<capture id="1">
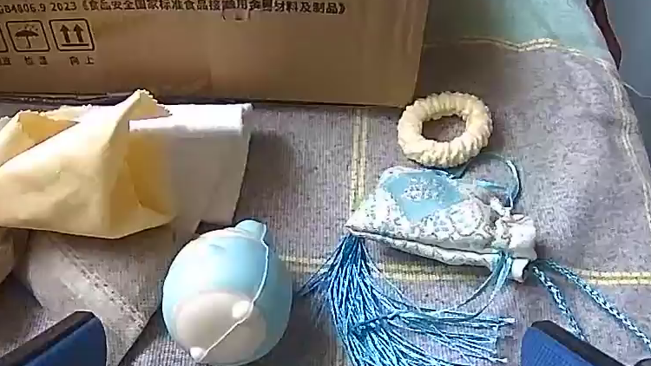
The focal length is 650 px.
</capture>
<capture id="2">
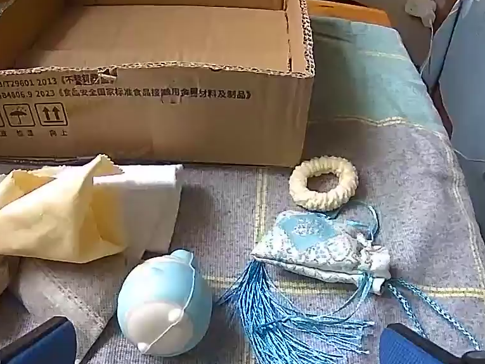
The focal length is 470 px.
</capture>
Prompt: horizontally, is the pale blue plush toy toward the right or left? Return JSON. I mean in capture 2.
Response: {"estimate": "left"}

